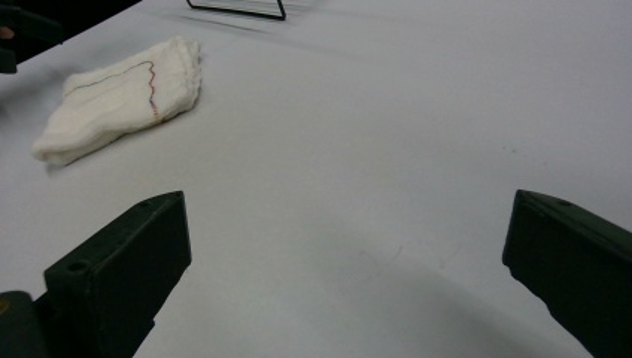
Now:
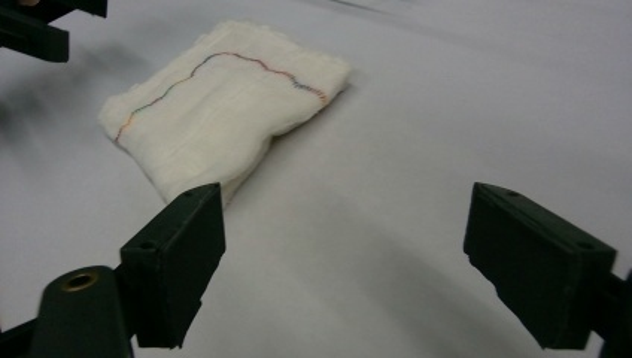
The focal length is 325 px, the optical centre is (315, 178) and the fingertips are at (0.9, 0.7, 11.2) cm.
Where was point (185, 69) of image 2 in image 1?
[106, 74]
